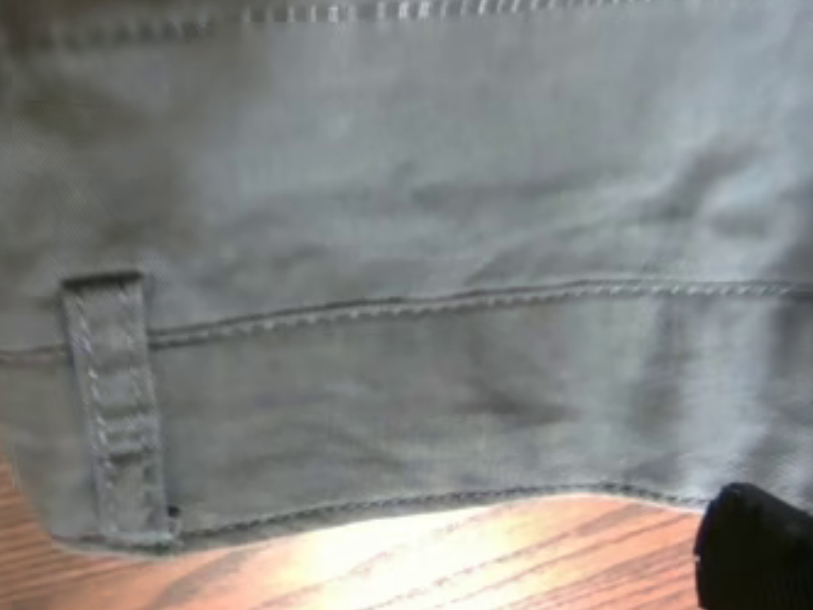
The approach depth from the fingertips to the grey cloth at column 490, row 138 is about 47 millimeters.
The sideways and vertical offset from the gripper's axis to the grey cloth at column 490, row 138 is 26 millimeters to the right and 30 millimeters up.
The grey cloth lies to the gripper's right.
